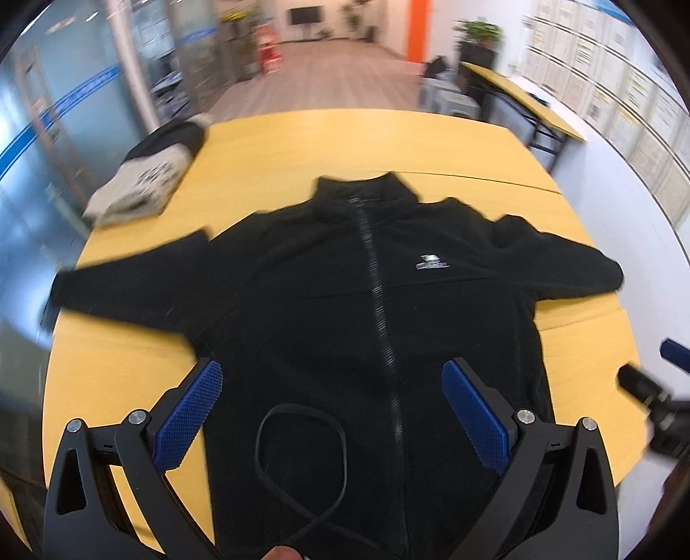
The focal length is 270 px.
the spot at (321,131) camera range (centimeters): 65.4
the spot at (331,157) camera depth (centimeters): 57.8
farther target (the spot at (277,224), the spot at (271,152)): spot at (271,152)
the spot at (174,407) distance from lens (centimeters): 7.2
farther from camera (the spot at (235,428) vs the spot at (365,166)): spot at (365,166)
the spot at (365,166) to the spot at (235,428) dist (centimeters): 55.7
